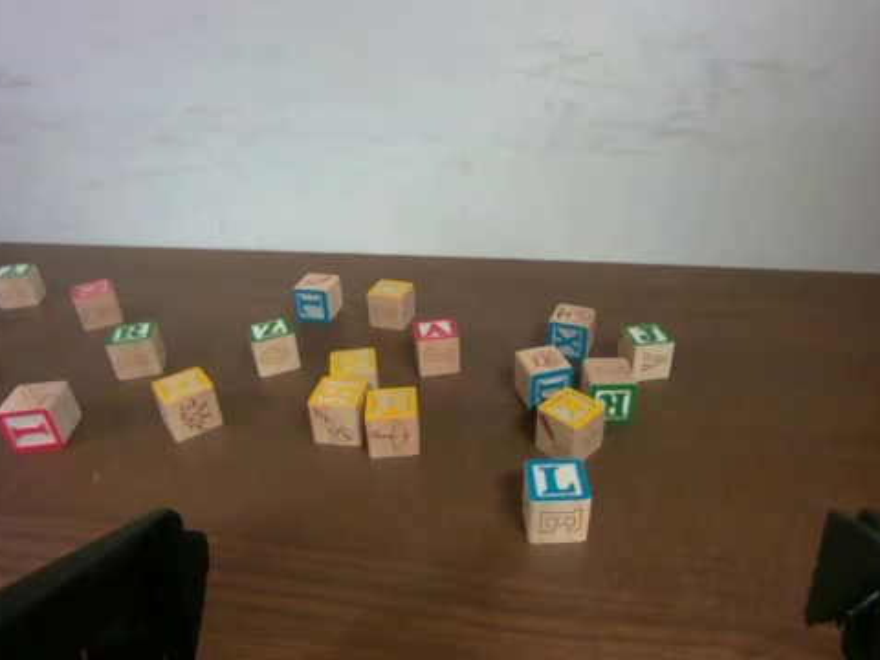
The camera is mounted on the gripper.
Lateral offset direction of the plain wooden block at pixel x=138, y=354 relative to the TCP: left or right?
left

Lateral offset direction of the cube at pixel x=389, y=411 relative to the TCP: left or right?
left

